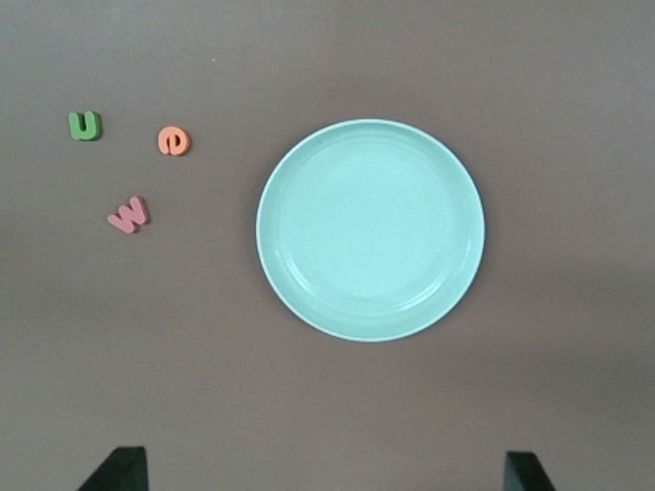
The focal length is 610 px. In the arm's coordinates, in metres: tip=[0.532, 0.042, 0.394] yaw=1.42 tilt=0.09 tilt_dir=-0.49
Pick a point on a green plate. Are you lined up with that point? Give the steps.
Green plate: at (369, 231)
Where the gripper would land: (367, 223)
Offset right in the image ≈ 0.002 m
Offset up in the image ≈ -0.007 m
Image right, in the arm's axes = (cos(yaw), sin(yaw)) = (cos(1.42), sin(1.42)) = (0.150, 0.989)
Image up, in the arm's axes = (-sin(yaw), cos(yaw)) = (-0.989, 0.150)
Move = offset right × image right + offset up × image up = 0.002 × (0.150, 0.989) + (-0.007) × (-0.989, 0.150) = (0.007, 0.001) m
Goal = tip + move = (0.532, 0.042) + (0.007, 0.001) = (0.539, 0.043) m
Distance to move = √(0.007² + 0.001²) = 0.007 m
Lined up (within 0.02 m)? 0.007 < 0.02, so yes
